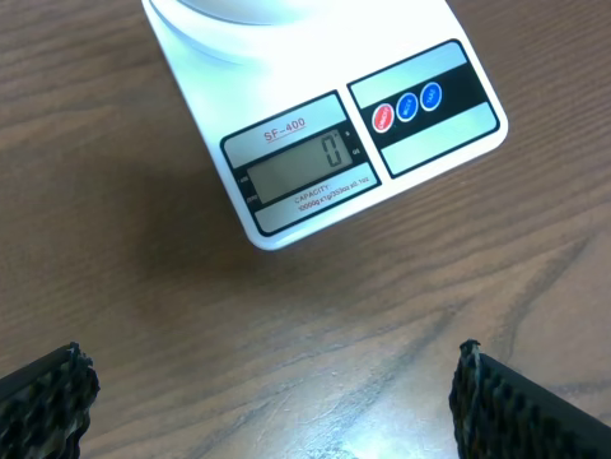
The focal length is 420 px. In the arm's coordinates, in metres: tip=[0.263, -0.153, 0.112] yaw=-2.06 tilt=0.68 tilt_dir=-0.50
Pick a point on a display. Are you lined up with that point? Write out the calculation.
Display: pixel (317, 158)
Where the gripper would land if lowered vertically: (274, 347)
Gap right in the picture ~ 0.021 m
Gap up in the picture ~ 0.094 m
Picture right, in the arm's axes = (cos(yaw), sin(yaw)) = (cos(-2.06), sin(-2.06)) = (-0.470, -0.883)
Picture up, in the arm's axes = (-sin(yaw), cos(yaw)) = (0.883, -0.470)
Move = gap right * picture right + gap up * picture up = 0.021 * (-0.470, -0.883) + 0.094 * (0.883, -0.470) = (0.073, -0.063) m
New position = tip + move = (0.263, -0.153) + (0.073, -0.063) = (0.336, -0.216) m
Length of the move = sqrt(0.073**2 + (-0.063)**2) = 0.096 m
Lined up (within 0.02 m)? 0.096 >= 0.02, so no
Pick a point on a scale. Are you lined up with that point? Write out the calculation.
Scale: pixel (340, 96)
Where the gripper would land if lowered vertically: (274, 347)
Gap right in the picture ~ 0.033 m
Gap up in the picture ~ 0.127 m
Picture right, in the arm's axes = (cos(yaw), sin(yaw)) = (cos(-2.06), sin(-2.06)) = (-0.470, -0.883)
Picture up, in the arm's axes = (-sin(yaw), cos(yaw)) = (0.883, -0.470)
Move = gap right * picture right + gap up * picture up = 0.033 * (-0.470, -0.883) + 0.127 * (0.883, -0.470) = (0.097, -0.089) m
New position = tip + move = (0.263, -0.153) + (0.097, -0.089) = (0.360, -0.242) m
Length of the move = sqrt(0.097**2 + (-0.089)**2) = 0.132 m
Lined up (within 0.02 m)? 0.132 >= 0.02, so no
